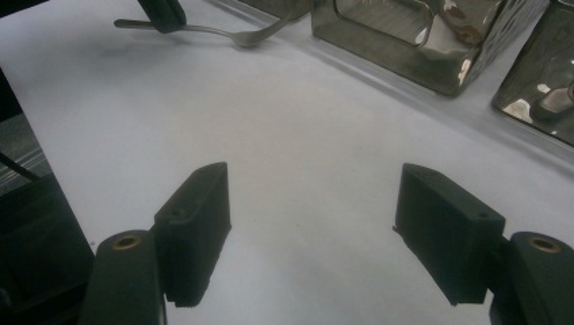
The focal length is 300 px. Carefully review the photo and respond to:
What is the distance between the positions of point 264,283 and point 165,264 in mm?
104

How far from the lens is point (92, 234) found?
0.19 m

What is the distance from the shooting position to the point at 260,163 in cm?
20.9

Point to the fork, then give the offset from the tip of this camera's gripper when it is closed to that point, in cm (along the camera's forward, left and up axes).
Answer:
(224, 31), offset (19.1, 7.3, 14.1)

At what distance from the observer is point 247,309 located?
0.506 feet

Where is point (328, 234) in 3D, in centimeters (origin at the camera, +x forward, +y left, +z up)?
(17.3, -2.4, -4.3)

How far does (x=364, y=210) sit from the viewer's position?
179 millimetres

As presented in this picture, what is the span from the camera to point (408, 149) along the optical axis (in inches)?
7.95

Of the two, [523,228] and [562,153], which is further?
[562,153]

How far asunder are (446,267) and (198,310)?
0.429ft

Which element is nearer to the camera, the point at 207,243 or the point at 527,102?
the point at 207,243

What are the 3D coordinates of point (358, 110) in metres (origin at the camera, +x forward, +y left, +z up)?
(0.228, -0.055, 0.040)

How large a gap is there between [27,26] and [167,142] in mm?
312

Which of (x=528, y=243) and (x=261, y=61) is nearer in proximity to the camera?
(x=528, y=243)

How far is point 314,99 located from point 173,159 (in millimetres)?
119

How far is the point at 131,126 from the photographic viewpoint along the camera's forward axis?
24.4 centimetres

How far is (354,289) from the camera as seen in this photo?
6.08 inches

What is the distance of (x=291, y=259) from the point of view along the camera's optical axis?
0.547ft
